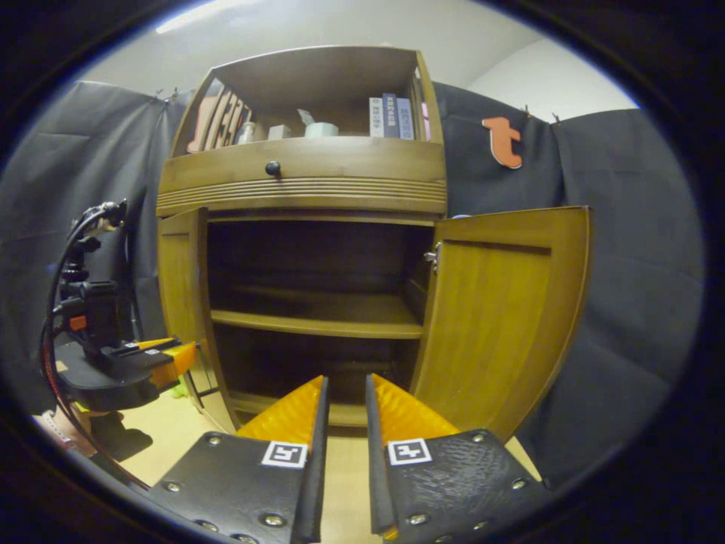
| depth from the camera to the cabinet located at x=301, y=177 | 103 mm |
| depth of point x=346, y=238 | 208 mm |
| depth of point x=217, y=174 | 102 mm |
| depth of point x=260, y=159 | 102 mm |
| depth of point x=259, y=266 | 211 mm |
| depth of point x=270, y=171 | 98 mm |
